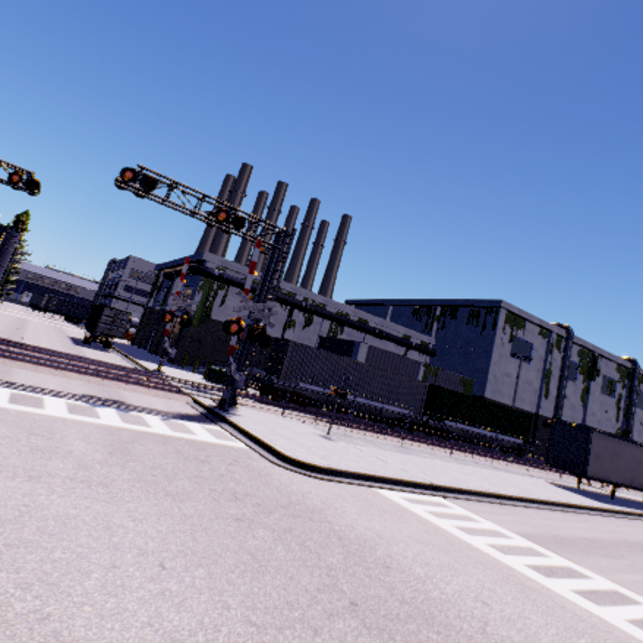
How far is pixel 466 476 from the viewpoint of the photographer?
67.4 feet

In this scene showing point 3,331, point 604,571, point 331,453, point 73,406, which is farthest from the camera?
point 3,331

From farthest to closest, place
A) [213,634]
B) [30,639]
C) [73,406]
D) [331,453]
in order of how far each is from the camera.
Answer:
[331,453] → [73,406] → [213,634] → [30,639]

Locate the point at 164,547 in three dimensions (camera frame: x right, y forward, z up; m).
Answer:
(-2.04, 6.82, -2.96)

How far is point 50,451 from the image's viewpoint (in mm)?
9651

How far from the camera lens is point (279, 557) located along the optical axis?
24.5 ft

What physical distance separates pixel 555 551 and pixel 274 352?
22035 mm

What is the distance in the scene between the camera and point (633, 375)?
2541 inches

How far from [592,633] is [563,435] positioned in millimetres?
23445

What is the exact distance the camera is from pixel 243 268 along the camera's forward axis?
46.5m

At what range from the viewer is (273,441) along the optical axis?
52.9ft

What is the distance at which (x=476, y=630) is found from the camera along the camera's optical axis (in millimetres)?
6751

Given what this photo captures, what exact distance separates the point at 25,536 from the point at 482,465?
2877cm

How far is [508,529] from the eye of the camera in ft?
44.8

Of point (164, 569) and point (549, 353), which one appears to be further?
point (549, 353)

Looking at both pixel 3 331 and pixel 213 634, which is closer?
pixel 213 634

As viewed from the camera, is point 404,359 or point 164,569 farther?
point 404,359

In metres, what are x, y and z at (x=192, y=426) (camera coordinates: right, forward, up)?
(-4.19, 16.45, -3.41)

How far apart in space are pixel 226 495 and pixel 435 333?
53.1m

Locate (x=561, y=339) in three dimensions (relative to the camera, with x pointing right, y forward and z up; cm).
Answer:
(3078, 5837, -215)

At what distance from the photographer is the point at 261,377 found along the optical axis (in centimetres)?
3156

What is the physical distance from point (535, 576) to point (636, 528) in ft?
49.9

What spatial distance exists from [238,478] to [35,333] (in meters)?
35.8
